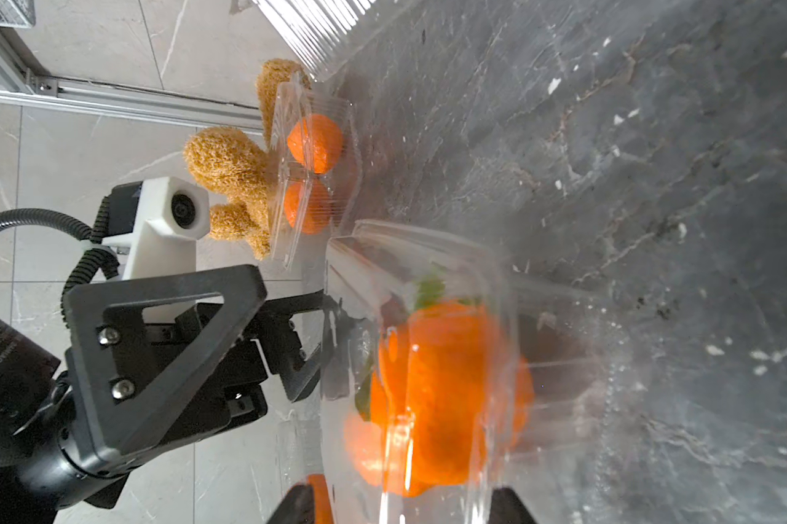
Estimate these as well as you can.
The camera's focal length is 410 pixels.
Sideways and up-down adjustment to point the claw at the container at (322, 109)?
8.6cm to the left; 3.8cm up
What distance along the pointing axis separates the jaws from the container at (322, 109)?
approximately 37.3cm
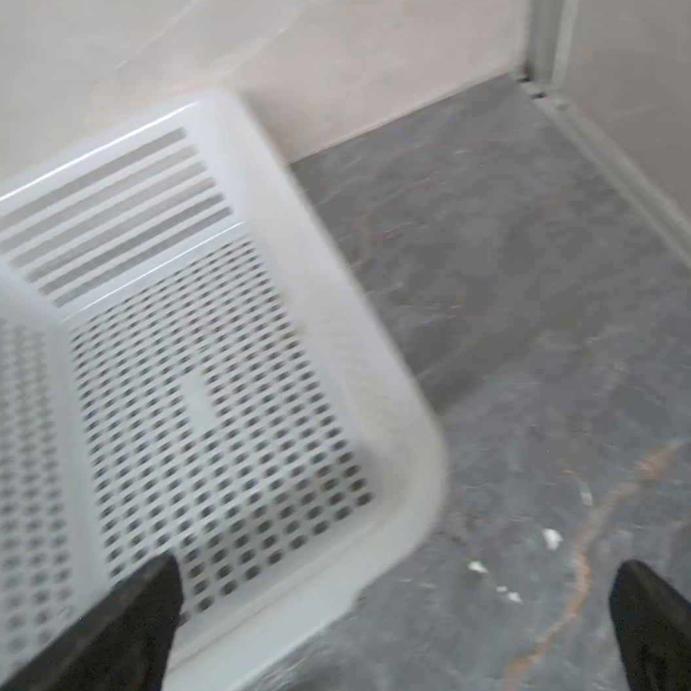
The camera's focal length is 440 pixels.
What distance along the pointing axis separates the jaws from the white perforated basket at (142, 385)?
approximately 22.9cm
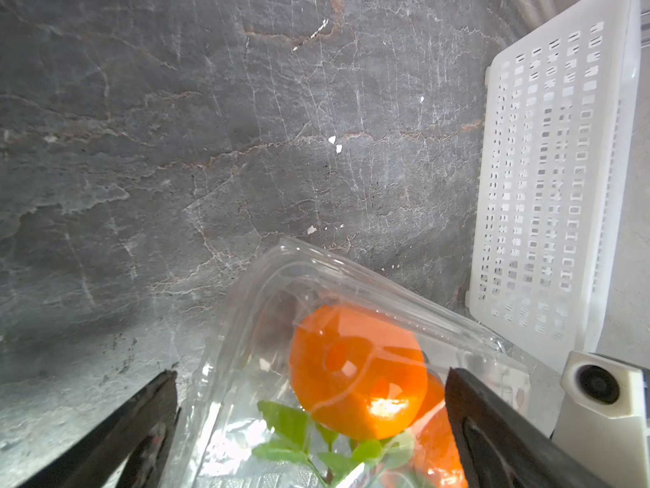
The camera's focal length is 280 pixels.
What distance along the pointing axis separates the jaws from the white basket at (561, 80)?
approximately 20.3cm
